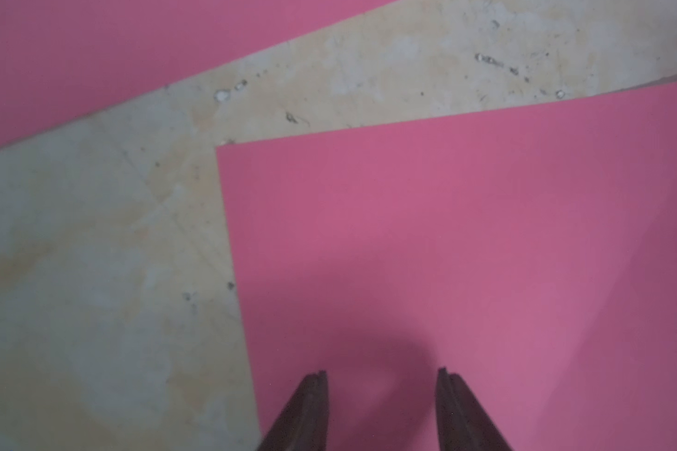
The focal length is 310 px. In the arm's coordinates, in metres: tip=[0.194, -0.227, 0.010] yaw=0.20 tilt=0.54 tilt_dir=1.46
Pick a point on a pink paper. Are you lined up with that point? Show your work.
Pink paper: at (550, 248)
Spot straight below the gripper: (370, 377)
Error right in the picture: about 0.062 m
Error up in the picture: about 0.035 m
Picture right, in the arm's axes = (cos(yaw), sin(yaw)) = (cos(0.20), sin(0.20)) = (0.980, 0.199)
Picture up, in the arm's axes = (-sin(yaw), cos(yaw)) = (-0.199, 0.980)
Move = error right * picture right + error up * picture up = 0.062 * (0.980, 0.199) + 0.035 * (-0.199, 0.980) = (0.054, 0.047) m
Target = tip + move = (0.194, -0.227) + (0.054, 0.047) = (0.248, -0.180) m
Length of the move = sqrt(0.054^2 + 0.047^2) = 0.072 m
Lined up (within 0.02 m)? 0.072 >= 0.02, so no
